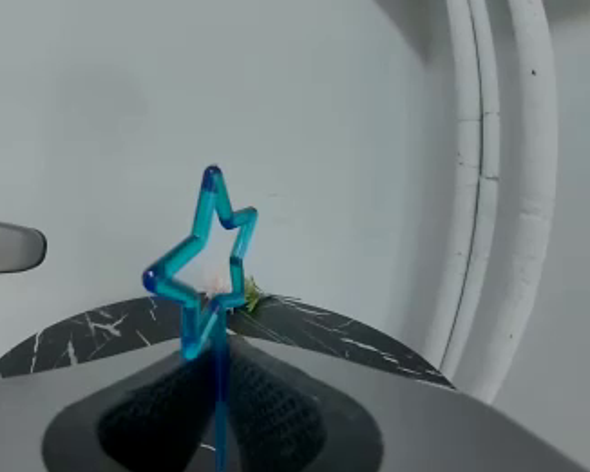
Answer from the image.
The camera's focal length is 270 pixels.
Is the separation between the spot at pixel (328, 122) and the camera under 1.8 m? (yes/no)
yes
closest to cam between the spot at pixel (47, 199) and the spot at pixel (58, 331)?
the spot at pixel (58, 331)
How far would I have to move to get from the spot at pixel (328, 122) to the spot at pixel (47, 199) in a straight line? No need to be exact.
0.89 m
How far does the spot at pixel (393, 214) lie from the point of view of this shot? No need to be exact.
1.07 m
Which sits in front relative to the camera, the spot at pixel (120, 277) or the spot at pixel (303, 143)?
the spot at pixel (120, 277)
